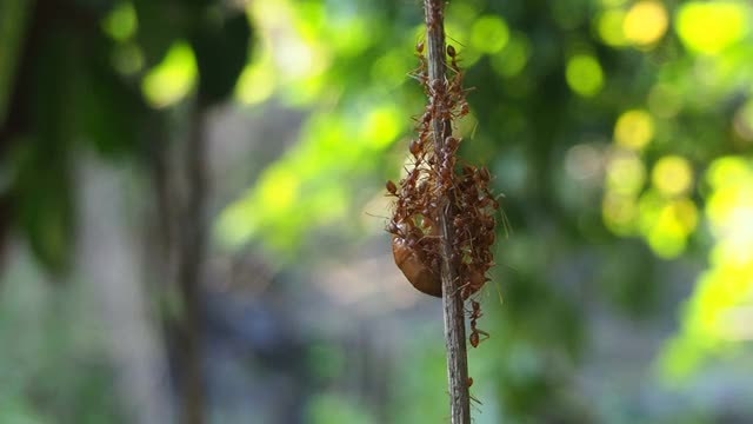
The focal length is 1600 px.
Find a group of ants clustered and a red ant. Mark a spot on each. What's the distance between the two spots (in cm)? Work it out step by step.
Group of ants clustered: at (442, 197), depth ~ 27.4 cm
Red ant: at (473, 328), depth ~ 29.7 cm
Gap in the image plane ~ 2.5 cm
Depth gap = 29.7 - 27.4 = 2.3 cm
Distance = sqrt(gap in the image plane**2 + depth gap**2) = sqrt(2.5**2 + 2.3**2) = 3.4 cm
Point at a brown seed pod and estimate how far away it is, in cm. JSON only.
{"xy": [415, 269], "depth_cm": 27.1}
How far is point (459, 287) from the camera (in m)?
0.266
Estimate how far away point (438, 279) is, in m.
0.272
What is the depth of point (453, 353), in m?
0.258
